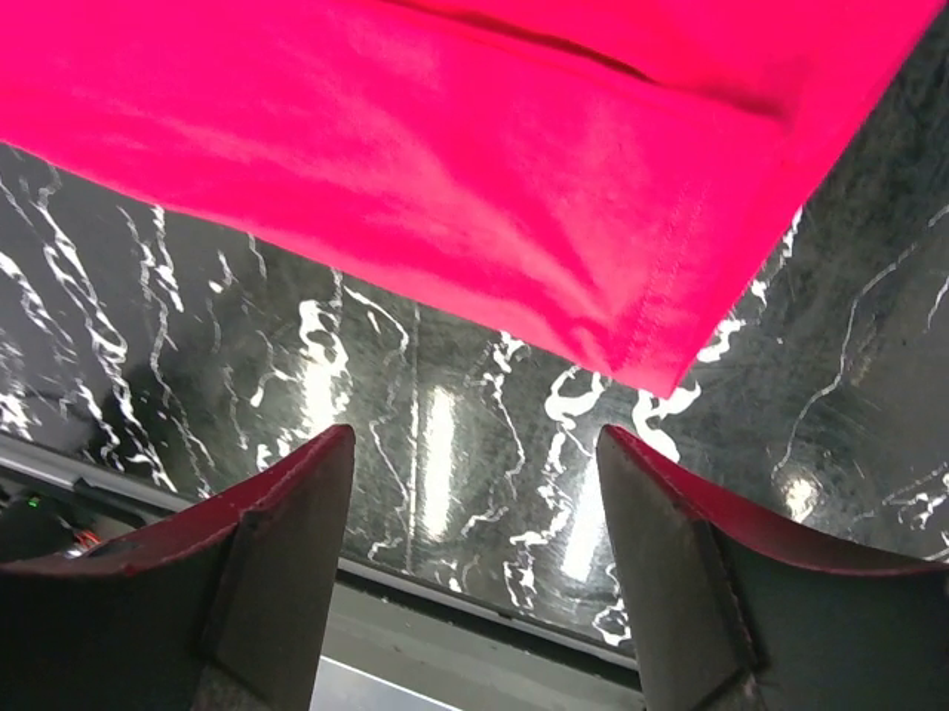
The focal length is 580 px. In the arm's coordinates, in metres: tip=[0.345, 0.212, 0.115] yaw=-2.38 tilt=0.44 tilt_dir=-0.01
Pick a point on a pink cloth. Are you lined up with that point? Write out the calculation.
Pink cloth: pixel (571, 174)
Where the gripper would land: (558, 277)
Gap right in the image: about 0.002 m
Gap up in the image: about 0.041 m
Image right, in the arm's axes = (cos(yaw), sin(yaw)) = (cos(-2.38), sin(-2.38)) = (-0.724, -0.690)
Image up, in the arm's axes = (-sin(yaw), cos(yaw)) = (0.690, -0.724)
Move = gap right * image right + gap up * image up = 0.002 * (-0.724, -0.690) + 0.041 * (0.690, -0.724) = (0.027, -0.031) m
Goal = tip + move = (0.345, 0.212) + (0.027, -0.031) = (0.372, 0.181) m
Length of the move = sqrt(0.027^2 + (-0.031)^2) = 0.041 m
Lined up (within 0.02 m)? 0.041 >= 0.02, so no
